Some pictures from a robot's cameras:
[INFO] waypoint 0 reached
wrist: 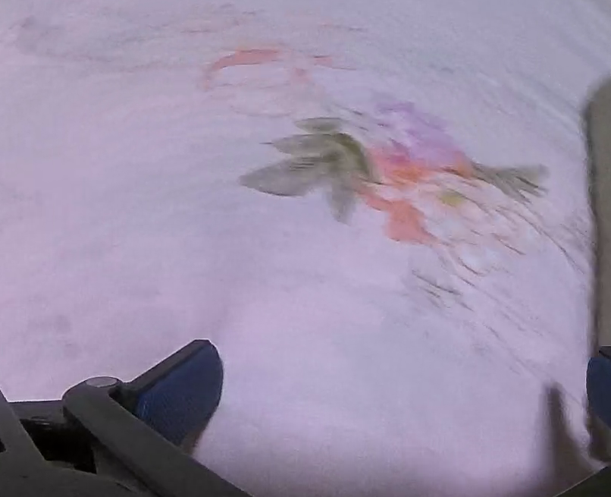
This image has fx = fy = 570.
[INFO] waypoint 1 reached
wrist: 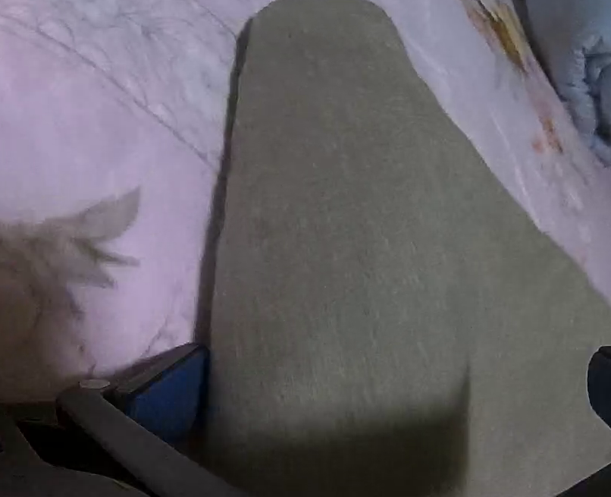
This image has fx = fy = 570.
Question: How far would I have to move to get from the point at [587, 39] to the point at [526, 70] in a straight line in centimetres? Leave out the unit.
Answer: 19.6

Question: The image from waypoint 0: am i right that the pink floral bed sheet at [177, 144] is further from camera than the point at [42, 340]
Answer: yes

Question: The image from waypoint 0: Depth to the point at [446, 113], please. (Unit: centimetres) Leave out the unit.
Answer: 27.2

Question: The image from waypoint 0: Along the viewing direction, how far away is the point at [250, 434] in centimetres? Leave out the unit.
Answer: 13.8

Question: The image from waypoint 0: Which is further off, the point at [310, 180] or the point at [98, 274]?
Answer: point at [310, 180]

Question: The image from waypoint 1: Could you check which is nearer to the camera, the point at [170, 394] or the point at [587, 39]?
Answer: point at [170, 394]

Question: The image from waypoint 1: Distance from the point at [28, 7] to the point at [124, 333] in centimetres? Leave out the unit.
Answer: 9.4

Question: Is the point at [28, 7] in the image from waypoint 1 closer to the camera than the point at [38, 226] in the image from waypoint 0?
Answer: yes

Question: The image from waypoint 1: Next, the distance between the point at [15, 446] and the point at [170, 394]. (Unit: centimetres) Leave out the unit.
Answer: 4.4

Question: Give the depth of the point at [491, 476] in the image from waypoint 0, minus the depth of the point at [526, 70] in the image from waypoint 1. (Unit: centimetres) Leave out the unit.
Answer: -60.9

